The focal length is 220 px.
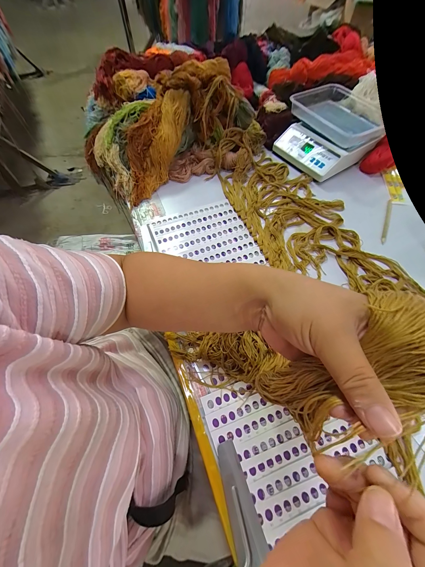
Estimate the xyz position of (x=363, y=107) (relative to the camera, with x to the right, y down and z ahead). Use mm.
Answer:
(422, -490, 623)

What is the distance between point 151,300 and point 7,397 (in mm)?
136

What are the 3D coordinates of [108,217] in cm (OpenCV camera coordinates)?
(-64.0, -40.2, 137.0)

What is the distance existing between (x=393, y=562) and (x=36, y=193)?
197.6 cm

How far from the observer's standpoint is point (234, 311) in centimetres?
20.4

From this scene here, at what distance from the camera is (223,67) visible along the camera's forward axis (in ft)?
1.87

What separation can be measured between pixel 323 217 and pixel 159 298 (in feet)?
1.56

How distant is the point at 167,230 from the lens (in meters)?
0.53

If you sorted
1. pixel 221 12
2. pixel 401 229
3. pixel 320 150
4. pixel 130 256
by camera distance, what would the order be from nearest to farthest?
1. pixel 130 256
2. pixel 401 229
3. pixel 320 150
4. pixel 221 12

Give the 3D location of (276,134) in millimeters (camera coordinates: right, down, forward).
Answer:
(184, -431, 646)

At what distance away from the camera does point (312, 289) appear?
0.524ft

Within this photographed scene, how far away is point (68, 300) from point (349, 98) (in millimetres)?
878

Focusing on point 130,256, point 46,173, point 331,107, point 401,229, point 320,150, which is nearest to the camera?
point 130,256

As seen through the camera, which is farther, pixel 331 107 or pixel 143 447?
pixel 331 107

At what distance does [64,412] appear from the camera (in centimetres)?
17.4

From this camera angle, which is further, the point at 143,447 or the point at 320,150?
the point at 320,150

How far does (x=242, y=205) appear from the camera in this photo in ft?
1.82

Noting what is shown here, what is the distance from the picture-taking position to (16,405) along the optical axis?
14.6cm

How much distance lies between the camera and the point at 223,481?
311 millimetres

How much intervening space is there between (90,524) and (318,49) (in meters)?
1.30

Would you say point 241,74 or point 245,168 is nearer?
point 245,168

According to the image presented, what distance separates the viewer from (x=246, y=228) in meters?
0.52

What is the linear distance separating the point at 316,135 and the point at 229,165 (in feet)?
0.81
